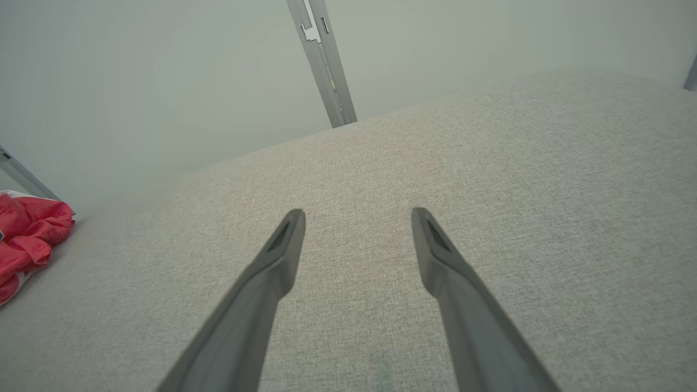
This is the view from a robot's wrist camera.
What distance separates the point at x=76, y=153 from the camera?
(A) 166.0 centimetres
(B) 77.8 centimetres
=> (B) 77.8 centimetres
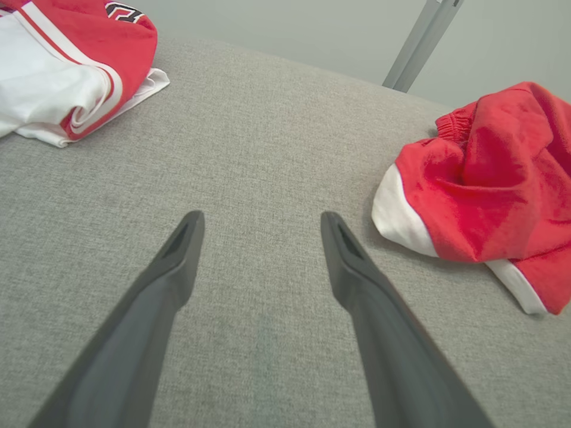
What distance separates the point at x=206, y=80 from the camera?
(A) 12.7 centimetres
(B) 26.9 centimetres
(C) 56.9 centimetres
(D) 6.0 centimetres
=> (B) 26.9 centimetres
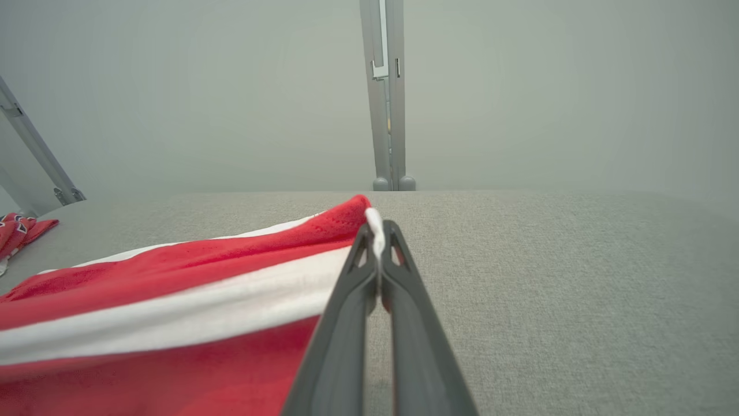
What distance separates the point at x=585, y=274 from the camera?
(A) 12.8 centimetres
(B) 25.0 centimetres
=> (B) 25.0 centimetres
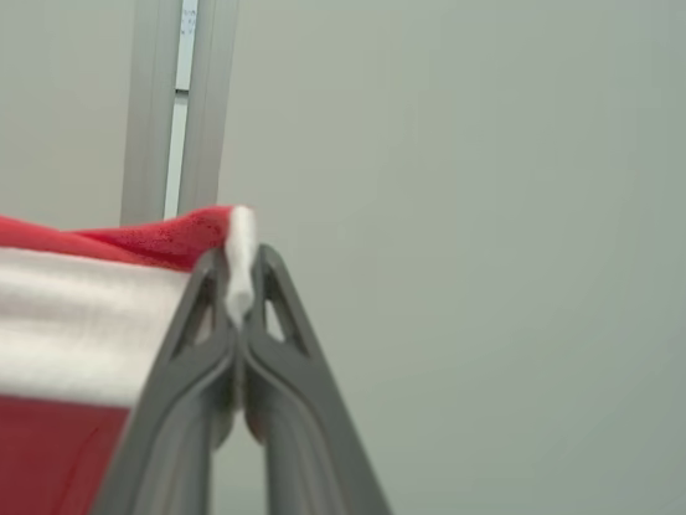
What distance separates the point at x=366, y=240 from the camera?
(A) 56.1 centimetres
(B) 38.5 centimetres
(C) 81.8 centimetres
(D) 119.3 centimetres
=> (A) 56.1 centimetres
